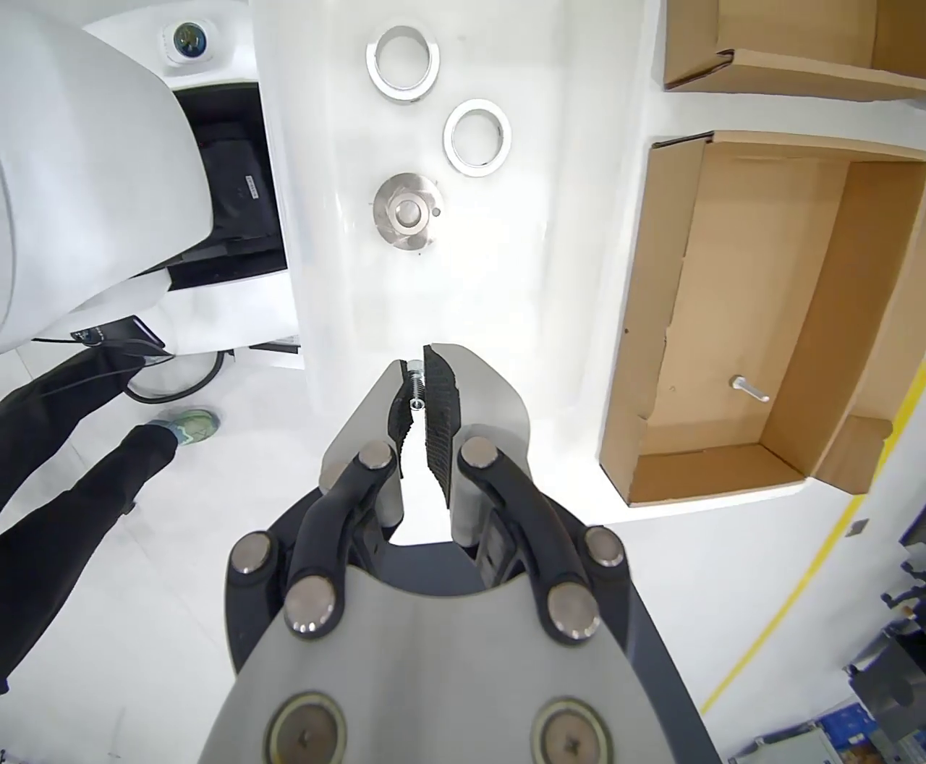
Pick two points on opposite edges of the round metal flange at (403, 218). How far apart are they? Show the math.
Real size: about 5.6 cm
Endpoints: (395, 246), (417, 174)
Apparent size = sqrt((417 - 395)^2 + (246 - 174)^2) = 75 px
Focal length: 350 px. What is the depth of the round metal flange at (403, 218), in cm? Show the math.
Depth = focal length * real size / apparent size = 350 * 5.6 / 75 = 26.1 cm
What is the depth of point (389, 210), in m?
0.256
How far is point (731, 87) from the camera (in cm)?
22.8
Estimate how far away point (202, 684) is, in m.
1.933
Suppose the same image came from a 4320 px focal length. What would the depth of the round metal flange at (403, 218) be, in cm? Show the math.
Depth = focal length * real size / apparent size = 4320 * 5.6 / 75 = 322.6 cm
